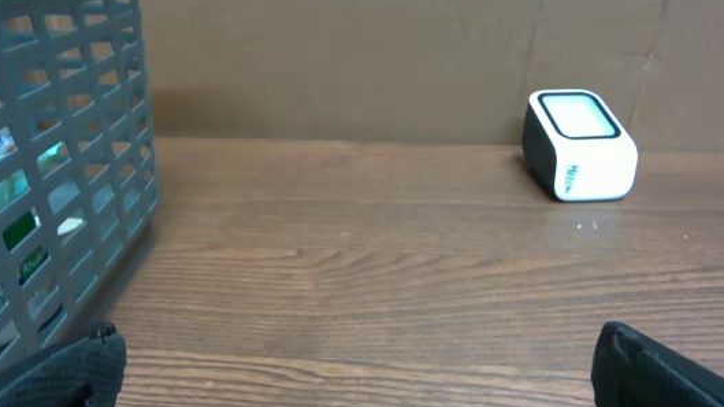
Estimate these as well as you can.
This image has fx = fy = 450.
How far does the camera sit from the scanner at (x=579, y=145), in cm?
Estimated at 45.5 cm.
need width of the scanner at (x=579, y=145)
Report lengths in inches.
About 4.7 in across.
